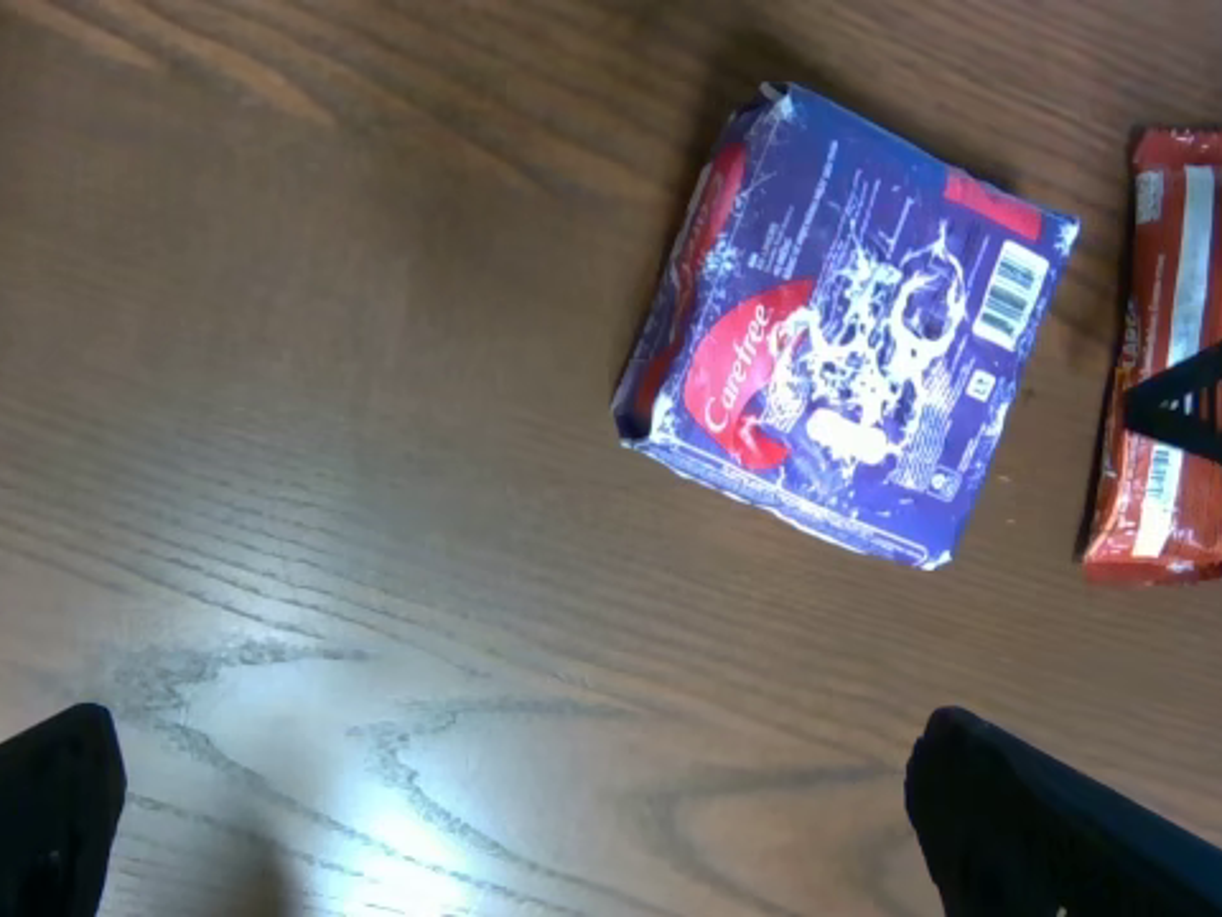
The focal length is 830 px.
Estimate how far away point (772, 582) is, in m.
0.330
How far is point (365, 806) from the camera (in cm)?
31.9
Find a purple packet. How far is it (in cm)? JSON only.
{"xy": [821, 378], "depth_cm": 26.1}
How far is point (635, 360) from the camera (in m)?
0.301
